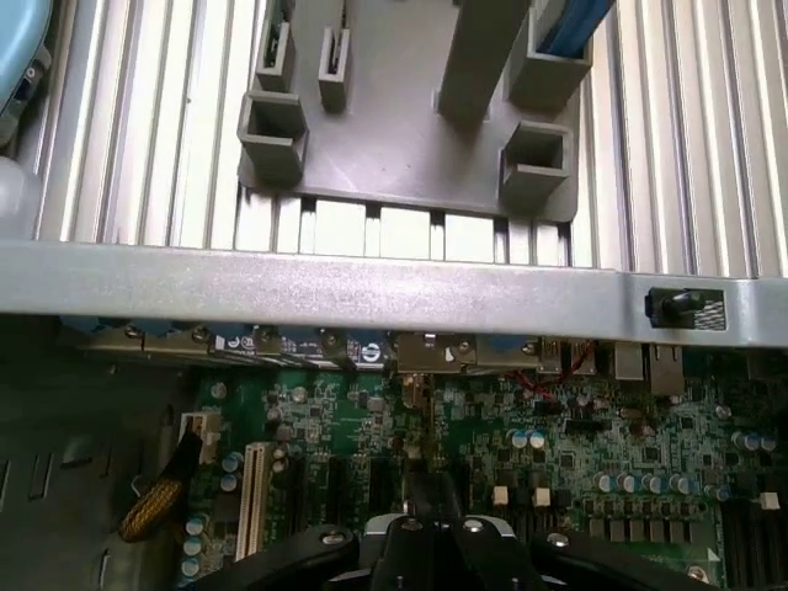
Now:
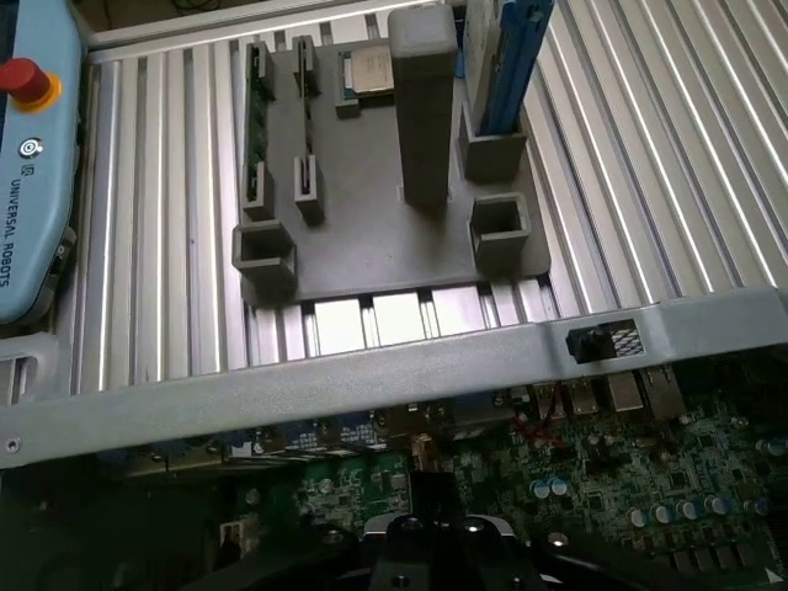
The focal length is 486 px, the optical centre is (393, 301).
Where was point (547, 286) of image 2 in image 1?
[565, 237]
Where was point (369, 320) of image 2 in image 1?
[373, 232]
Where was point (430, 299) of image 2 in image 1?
[441, 223]
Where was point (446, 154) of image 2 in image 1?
[502, 63]
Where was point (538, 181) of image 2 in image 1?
[583, 121]
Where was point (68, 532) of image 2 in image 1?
[18, 397]
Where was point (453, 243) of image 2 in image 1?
[480, 167]
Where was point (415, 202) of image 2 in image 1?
[449, 113]
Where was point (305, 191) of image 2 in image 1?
[332, 70]
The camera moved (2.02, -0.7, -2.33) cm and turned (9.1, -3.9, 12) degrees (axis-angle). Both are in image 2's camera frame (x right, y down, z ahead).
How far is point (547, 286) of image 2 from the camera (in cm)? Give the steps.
In image 1: (565, 237)
Lens distortion: small
Without the rotation = (565, 237) rotated by (-9.1, 3.9, -12) degrees = (591, 275)
Shift in x = 591 - 547 = 44 px
Pixels from centre = 591 - 393 = 198 px
Depth = (focal length · move right - pixels from centre · move ahead) / shift = (486 · 2.02 - 198 · (-2.33)) / 44 = (981.72 - (-461.34)) / 44 = 1443.06 / 44 = 32.8 cm
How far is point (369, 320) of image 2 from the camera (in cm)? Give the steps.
In image 1: (373, 232)
Lens distortion: small
Without the rotation = (373, 232) rotated by (-9.1, 3.9, -12) degrees = (400, 311)
Shift in x = 400 - 369 = 31 px
Pixels from centre = 400 - 393 = 7 px
Depth = (focal length · move right - pixels from centre · move ahead) / shift = (486 · 2.02 - 7 · (-2.33)) / 31 = (981.72 - (-16.31)) / 31 = 998.03 / 31 = 32.2 cm
